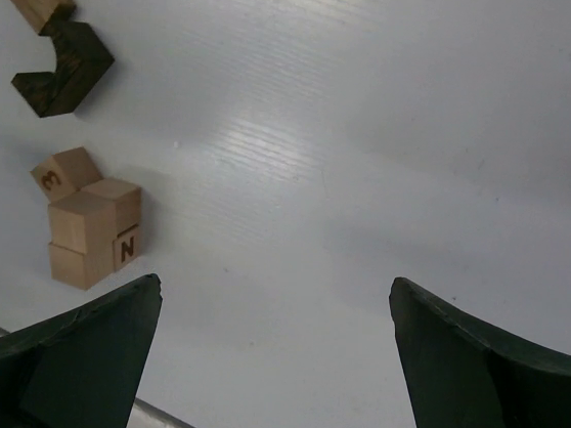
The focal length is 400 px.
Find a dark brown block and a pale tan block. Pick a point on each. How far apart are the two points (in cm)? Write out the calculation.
Dark brown block: at (53, 93), depth ≈ 25.8 cm
Pale tan block: at (77, 269), depth ≈ 27.2 cm
Gap across the image ≈ 11.5 cm
Depth gap = 27.2 − 25.8 = 1.4 cm
Straight-line distance = √(gap across the image² + depth gap²) = √(11.5² + 1.4²) = 11.6 cm
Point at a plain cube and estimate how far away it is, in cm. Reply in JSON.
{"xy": [83, 218], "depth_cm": 25.3}
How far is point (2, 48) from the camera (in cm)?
29.0
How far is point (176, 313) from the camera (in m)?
0.345
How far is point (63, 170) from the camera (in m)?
0.283
